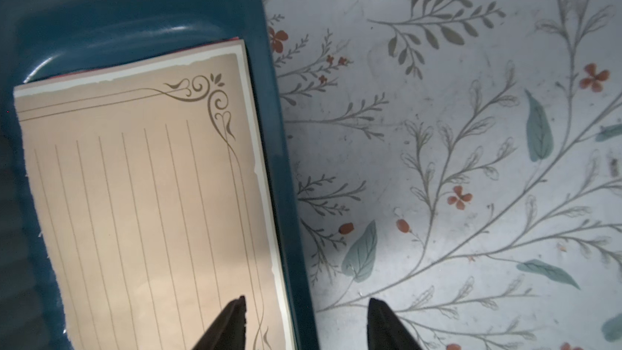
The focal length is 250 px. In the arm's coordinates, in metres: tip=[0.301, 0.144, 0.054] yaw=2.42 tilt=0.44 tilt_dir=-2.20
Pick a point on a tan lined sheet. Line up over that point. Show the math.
Tan lined sheet: at (146, 172)
Where the gripper would land: (314, 266)
Offset right in the picture ≈ -0.088 m
Offset up in the picture ≈ 0.049 m
Picture right, in the arm's axes = (cos(yaw), sin(yaw)) = (cos(2.42), sin(2.42)) = (-0.751, 0.661)
Picture up, in the arm's axes = (-sin(yaw), cos(yaw)) = (-0.661, -0.751)
Move = offset right · picture right + offset up · picture up = -0.088 · (-0.751, 0.661) + 0.049 · (-0.661, -0.751) = (0.034, -0.095) m
New position = tip + move = (0.301, 0.144) + (0.034, -0.095) = (0.335, 0.049) m
Length of the move = √(0.034² + (-0.095)²) = 0.101 m
Lined up to begin with (within 0.02 m)? 0.101 ≥ 0.02, so no
